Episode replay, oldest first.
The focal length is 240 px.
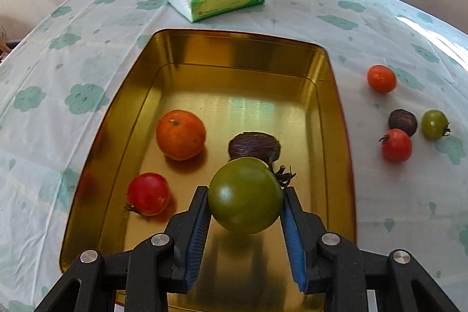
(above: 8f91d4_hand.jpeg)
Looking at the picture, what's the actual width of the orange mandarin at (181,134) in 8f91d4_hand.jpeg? My estimate is 39mm.
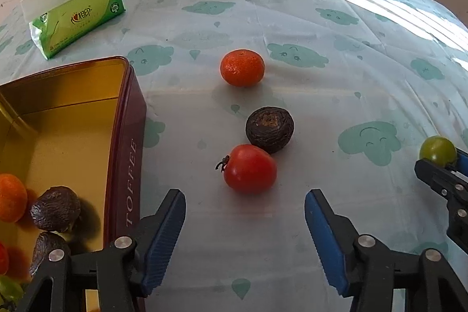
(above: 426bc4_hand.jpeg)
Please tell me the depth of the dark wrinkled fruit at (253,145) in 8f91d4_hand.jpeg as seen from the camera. 181mm, roughly.
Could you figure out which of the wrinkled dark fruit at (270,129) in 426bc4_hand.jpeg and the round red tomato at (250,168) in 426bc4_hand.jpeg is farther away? Probably the wrinkled dark fruit.
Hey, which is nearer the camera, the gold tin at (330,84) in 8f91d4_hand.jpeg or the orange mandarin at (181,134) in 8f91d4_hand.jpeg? The orange mandarin is nearer.
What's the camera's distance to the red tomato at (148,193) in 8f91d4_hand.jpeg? 155mm, roughly.
